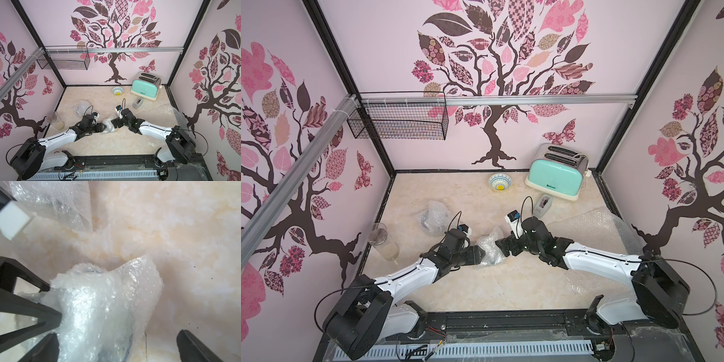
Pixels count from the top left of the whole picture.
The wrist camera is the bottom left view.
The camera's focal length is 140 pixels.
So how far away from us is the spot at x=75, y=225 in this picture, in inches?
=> ~10.2 inches.
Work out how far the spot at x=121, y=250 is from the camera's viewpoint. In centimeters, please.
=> ~25.1 centimeters.
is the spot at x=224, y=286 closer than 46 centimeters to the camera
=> Yes.
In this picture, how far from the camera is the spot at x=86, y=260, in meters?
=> ~0.262 meters.
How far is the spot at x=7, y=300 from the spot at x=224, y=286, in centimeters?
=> ~25.2 centimeters.
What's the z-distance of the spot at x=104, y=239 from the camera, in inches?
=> ~10.6 inches.
